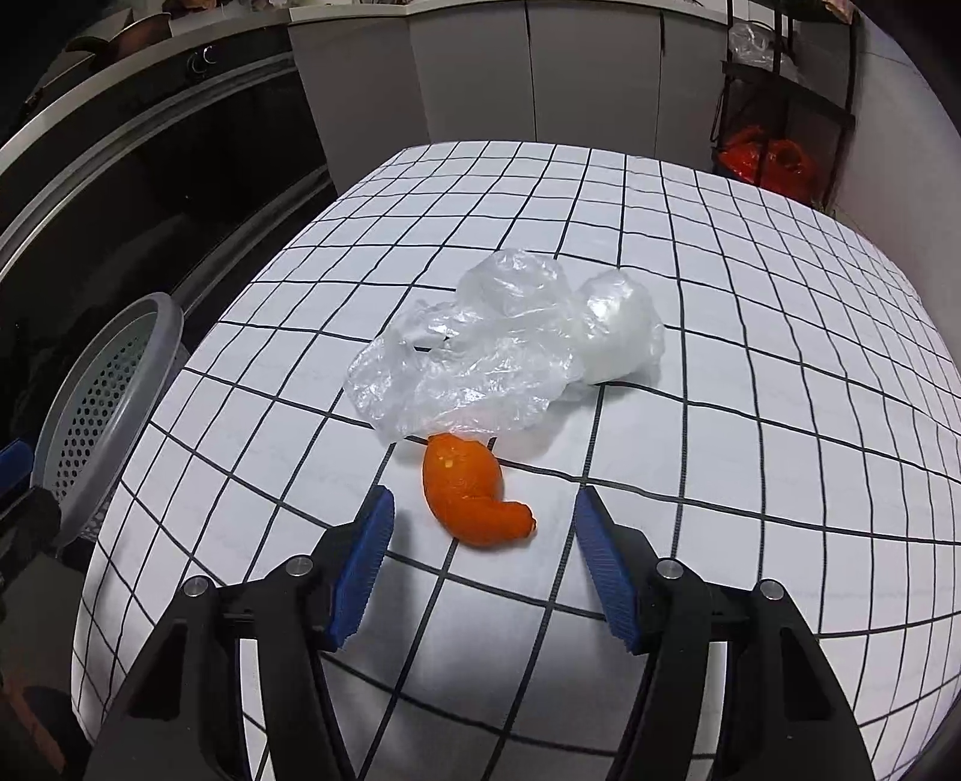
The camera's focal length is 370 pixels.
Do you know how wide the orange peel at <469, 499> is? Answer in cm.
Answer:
2.7
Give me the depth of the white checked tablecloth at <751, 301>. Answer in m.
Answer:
0.178
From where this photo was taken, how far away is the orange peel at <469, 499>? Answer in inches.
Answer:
4.5
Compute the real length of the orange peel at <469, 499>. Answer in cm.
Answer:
4.6
